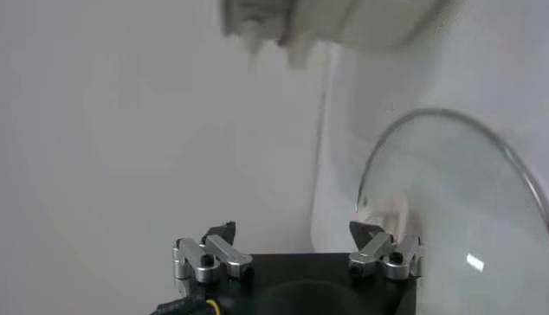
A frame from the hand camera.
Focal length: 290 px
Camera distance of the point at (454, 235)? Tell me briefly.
24.7 centimetres, roughly.
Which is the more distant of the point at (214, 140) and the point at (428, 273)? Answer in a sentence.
It's the point at (214, 140).
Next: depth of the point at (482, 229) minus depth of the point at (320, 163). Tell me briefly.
Around -43.4 centimetres, I think.
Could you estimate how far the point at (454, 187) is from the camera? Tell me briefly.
25.1 centimetres.
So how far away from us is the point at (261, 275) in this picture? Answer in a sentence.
I'd estimate 15.9 centimetres.
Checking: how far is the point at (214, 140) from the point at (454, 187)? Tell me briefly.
Approximately 51.2 centimetres.
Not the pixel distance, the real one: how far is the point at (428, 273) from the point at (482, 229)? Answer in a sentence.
My estimate is 8.1 centimetres.
